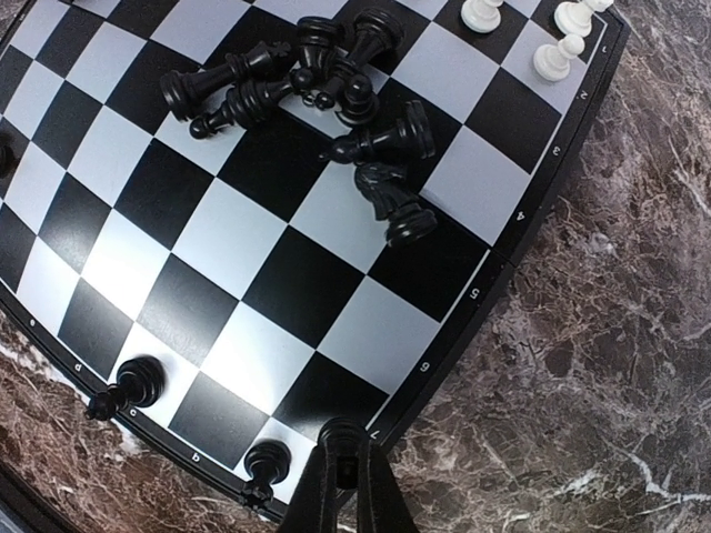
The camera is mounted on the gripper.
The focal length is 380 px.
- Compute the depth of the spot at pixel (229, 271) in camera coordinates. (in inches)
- approximately 5.1 inches
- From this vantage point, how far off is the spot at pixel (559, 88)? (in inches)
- approximately 4.9 inches
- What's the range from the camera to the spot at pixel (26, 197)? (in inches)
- approximately 5.0 inches
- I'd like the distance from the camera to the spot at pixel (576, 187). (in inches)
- approximately 5.7 inches
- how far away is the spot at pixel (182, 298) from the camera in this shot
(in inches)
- approximately 5.1 inches
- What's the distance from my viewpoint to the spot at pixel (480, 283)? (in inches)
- approximately 5.1 inches
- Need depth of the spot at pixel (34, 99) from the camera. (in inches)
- approximately 4.9 inches
